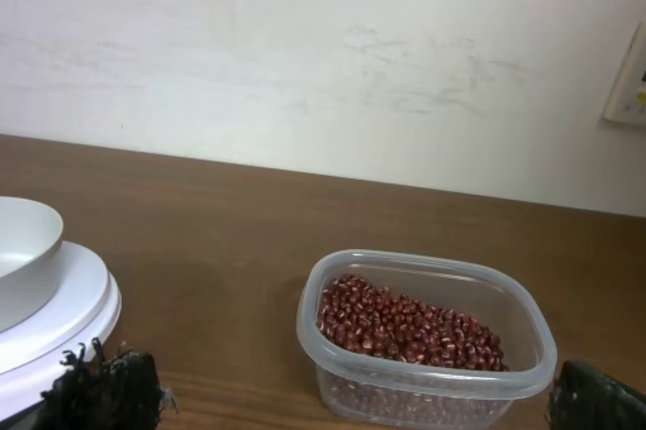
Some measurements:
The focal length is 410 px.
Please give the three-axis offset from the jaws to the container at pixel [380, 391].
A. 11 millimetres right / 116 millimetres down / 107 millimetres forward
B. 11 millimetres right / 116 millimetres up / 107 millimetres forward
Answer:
A.
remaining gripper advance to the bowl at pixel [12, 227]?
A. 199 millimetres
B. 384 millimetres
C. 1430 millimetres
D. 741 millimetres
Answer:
A.
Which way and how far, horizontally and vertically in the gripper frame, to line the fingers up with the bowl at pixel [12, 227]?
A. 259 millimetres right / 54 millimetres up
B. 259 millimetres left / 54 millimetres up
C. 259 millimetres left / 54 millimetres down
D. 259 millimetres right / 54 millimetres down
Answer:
C.
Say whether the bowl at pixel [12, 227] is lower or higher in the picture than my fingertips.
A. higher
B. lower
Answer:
A.
